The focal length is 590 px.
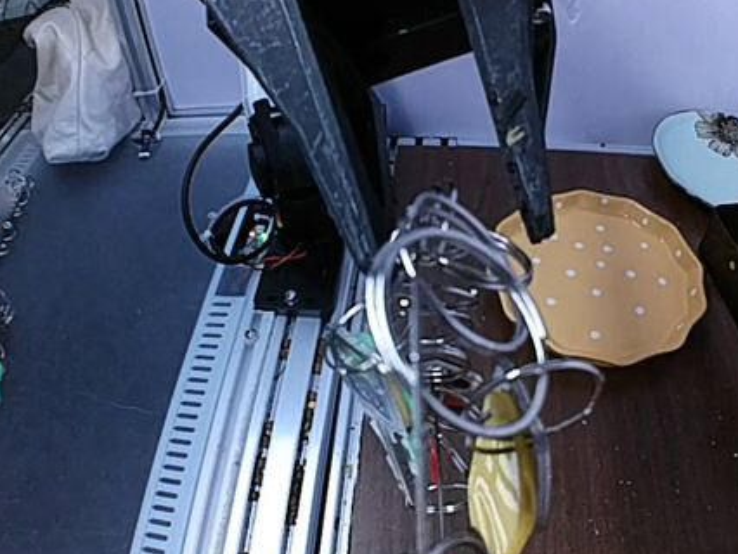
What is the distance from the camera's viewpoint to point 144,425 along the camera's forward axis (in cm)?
43.6

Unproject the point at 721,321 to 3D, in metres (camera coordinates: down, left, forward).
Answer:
(0.040, -0.306, 0.448)

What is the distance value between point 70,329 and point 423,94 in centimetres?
45.4

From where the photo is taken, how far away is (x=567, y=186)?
0.582 metres

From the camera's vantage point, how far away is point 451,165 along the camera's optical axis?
2.030ft

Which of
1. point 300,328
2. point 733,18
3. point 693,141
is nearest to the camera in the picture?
point 300,328

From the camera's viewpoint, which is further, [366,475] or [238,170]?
[238,170]

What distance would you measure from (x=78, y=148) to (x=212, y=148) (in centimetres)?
16.3

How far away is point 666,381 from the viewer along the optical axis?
420 millimetres

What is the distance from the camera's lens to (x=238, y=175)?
2.060 feet

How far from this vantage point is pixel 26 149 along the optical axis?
0.712 meters

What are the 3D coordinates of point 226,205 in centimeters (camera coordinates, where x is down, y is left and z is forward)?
(-7.4, 14.9, 59.9)

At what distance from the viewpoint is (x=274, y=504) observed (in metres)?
0.389

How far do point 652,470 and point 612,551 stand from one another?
0.070 m

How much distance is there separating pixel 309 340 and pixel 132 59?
0.426 meters

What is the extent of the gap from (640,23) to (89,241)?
64.0cm

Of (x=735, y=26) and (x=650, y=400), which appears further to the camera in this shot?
(x=735, y=26)

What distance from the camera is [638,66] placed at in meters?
0.595

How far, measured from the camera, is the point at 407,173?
2.010ft

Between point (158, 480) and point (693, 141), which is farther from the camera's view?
point (693, 141)

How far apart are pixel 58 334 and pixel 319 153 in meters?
0.482

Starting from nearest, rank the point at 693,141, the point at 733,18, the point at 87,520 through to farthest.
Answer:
the point at 87,520 → the point at 733,18 → the point at 693,141

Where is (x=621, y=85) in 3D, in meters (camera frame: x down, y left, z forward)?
(-0.224, -0.290, 0.615)
